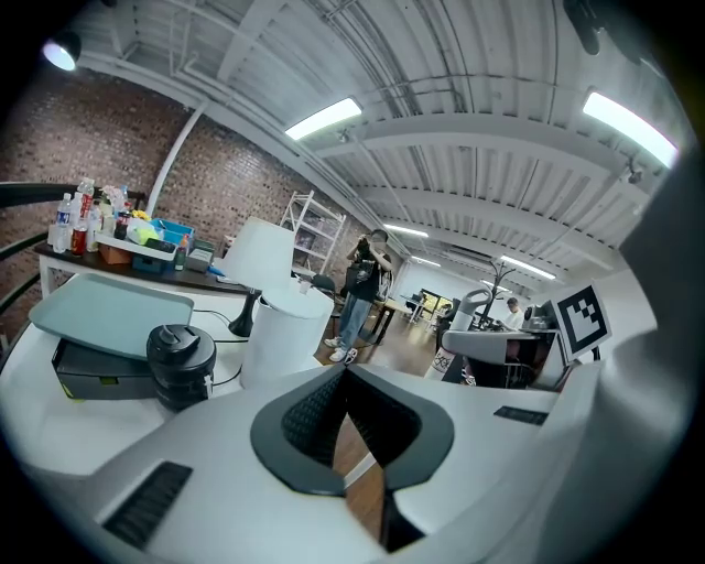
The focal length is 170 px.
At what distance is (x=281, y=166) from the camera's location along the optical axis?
258.5 centimetres

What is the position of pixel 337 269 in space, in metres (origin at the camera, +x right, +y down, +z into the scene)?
(-0.313, -0.220, 4.742)

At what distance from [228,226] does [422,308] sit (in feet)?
17.012

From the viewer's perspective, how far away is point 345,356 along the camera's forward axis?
182.9cm

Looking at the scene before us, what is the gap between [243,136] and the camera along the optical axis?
1.880m

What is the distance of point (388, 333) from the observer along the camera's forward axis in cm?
339.9

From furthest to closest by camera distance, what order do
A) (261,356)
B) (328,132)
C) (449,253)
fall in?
(449,253) > (328,132) > (261,356)

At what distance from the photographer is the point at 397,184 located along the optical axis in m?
3.143

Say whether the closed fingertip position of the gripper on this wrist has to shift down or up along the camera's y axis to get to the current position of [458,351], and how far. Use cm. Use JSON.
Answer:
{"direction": "down", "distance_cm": 2.8}

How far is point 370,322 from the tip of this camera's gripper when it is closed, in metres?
3.697

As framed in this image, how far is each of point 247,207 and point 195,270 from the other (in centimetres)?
223.0

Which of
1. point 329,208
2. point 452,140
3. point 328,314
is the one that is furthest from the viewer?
point 329,208

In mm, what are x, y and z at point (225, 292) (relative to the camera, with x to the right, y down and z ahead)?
(-615, 78, 718)

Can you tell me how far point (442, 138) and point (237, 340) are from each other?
87.65 inches

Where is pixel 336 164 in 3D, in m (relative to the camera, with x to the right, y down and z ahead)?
(-0.255, -2.409, 3.158)

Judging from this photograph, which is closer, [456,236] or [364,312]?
[364,312]

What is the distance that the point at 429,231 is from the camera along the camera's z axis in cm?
434.4

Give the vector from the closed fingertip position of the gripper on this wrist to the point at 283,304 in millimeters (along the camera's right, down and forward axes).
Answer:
(-127, -3, 180)

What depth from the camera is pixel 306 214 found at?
3.303 m

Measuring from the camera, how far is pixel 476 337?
5.62 inches

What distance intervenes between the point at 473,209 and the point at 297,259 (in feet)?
11.705

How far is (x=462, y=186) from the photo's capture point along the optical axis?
2.250 meters

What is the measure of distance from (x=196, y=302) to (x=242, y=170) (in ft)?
8.886

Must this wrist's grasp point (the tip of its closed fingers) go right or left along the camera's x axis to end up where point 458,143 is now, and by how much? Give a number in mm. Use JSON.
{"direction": "right", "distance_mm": 1111}

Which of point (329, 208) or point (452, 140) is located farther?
point (329, 208)

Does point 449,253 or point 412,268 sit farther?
point 412,268

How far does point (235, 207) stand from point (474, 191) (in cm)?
392.0
